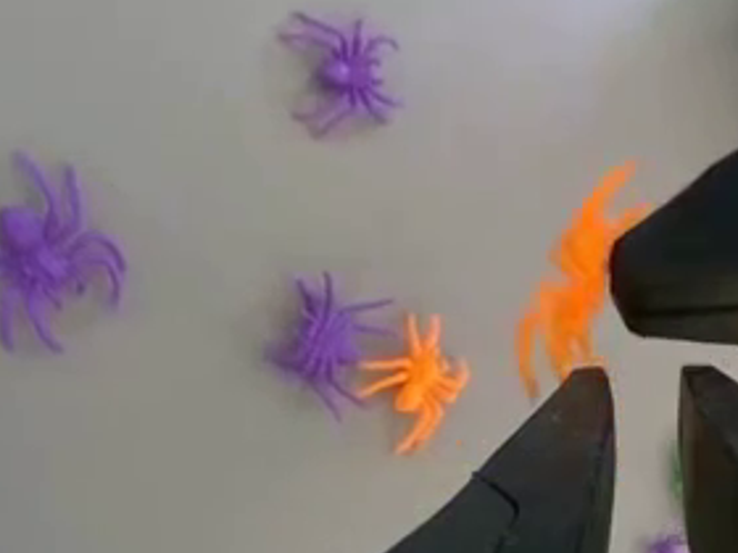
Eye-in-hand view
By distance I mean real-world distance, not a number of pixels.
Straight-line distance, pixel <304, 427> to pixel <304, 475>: 1 cm.
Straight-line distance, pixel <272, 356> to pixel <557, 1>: 15 cm.
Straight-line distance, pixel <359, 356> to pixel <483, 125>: 8 cm.
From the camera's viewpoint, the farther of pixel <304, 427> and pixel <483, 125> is pixel <483, 125>.
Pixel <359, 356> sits 21 cm from the camera.
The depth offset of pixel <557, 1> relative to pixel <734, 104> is -7 cm.
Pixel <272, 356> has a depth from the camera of 20 cm.
